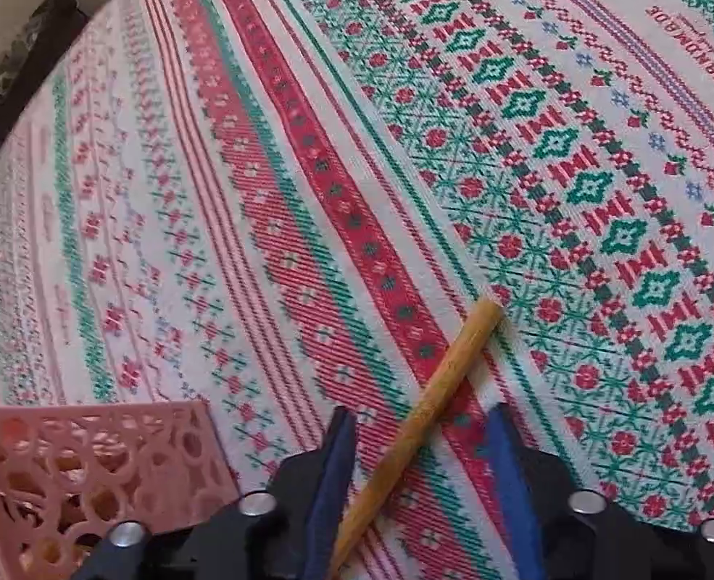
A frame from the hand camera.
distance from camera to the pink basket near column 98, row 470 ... 0.106 meters
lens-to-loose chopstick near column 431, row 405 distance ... 0.120 meters
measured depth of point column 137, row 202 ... 0.188 meters
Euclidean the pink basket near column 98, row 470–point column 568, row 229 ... 0.153 meters
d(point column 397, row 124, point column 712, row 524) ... 0.143 meters
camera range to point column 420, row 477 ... 0.121 meters
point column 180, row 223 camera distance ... 0.174 meters
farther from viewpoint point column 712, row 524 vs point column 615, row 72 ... point column 615, row 72
